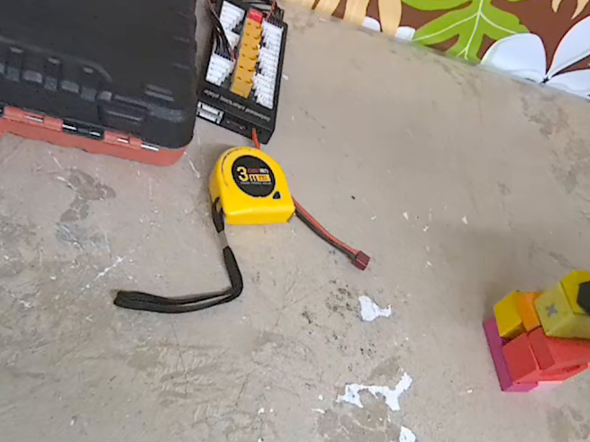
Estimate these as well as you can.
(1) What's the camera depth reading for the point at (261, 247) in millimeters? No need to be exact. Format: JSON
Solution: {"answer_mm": 464}
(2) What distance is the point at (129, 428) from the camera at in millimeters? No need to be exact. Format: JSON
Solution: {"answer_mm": 350}
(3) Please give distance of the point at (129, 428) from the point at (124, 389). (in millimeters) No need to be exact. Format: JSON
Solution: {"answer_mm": 23}
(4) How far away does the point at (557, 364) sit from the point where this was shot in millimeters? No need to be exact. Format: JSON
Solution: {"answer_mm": 438}
